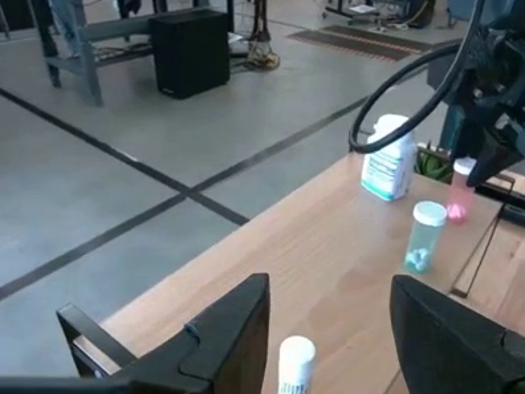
delta to the slim white bottle seen at (296, 384) (gripper frame) - 0.011m left; 0.101m down; 0.085m forward
gripper tip distance to the teal bottle seen at (424, 235) - 0.265m
